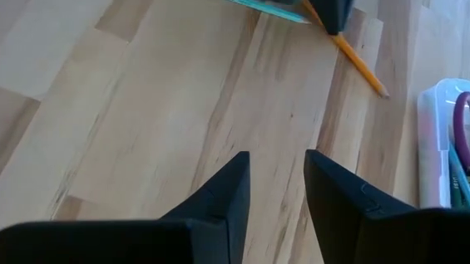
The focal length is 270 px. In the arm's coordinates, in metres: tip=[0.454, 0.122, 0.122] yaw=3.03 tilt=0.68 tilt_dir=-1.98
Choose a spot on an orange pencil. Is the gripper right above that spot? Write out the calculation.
Orange pencil: pixel (338, 40)
Spot straight below the gripper: (230, 178)
Gap right in the picture ≈ 0.108 m
Gap up in the picture ≈ 0.138 m
Picture right, in the arm's axes = (cos(yaw), sin(yaw)) = (cos(3.03), sin(3.03)) = (-0.994, 0.111)
Picture up, in the arm's axes = (-sin(yaw), cos(yaw)) = (-0.111, -0.994)
Move = gap right × picture right + gap up × picture up = 0.108 × (-0.994, 0.111) + 0.138 × (-0.111, -0.994) = (-0.123, -0.125) m
New position = tip + move = (0.454, 0.122) + (-0.123, -0.125) = (0.331, -0.003) m
Distance to move = √((-0.123)² + (-0.125)²) = 0.175 m
Lined up (within 0.02 m)? 0.175 ≥ 0.02, so no
